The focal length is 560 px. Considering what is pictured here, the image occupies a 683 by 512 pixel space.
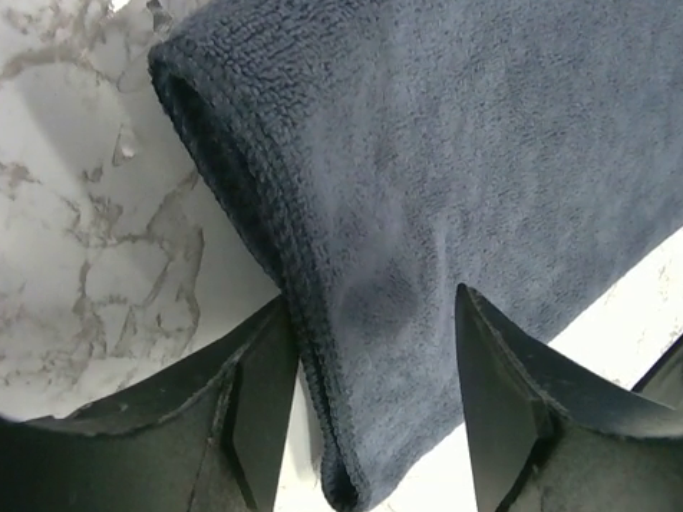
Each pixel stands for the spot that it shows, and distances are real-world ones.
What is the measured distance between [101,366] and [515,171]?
0.393 feet

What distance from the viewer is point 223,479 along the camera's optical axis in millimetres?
83

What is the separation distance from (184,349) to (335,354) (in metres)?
0.036

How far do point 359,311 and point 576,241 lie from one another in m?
0.104

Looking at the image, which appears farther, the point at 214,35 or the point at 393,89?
the point at 393,89

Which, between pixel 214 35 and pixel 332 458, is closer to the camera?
pixel 214 35

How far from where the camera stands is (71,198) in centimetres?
11.0

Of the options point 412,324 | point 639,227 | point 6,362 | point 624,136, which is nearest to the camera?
point 6,362

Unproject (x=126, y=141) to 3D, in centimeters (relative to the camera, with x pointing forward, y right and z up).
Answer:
(11.2, -4.2, 2.3)

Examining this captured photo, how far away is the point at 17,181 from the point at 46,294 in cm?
2.4

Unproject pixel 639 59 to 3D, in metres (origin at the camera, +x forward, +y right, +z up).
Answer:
(0.177, 0.099, 0.065)

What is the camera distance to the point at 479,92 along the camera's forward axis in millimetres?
139

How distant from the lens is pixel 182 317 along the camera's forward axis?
0.445 feet

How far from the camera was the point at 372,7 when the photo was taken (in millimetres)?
106

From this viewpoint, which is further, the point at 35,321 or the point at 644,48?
the point at 644,48

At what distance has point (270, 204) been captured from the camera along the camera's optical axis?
107 mm

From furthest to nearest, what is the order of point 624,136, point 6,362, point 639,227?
point 639,227
point 624,136
point 6,362

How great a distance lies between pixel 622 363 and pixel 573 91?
0.231 metres

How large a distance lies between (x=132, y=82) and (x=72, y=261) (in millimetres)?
38

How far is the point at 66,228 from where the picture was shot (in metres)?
0.112

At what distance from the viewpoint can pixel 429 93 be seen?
12.8 cm

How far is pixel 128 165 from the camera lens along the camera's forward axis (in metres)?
0.114

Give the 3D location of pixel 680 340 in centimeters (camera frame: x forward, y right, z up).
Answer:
(39.1, 24.5, -6.1)
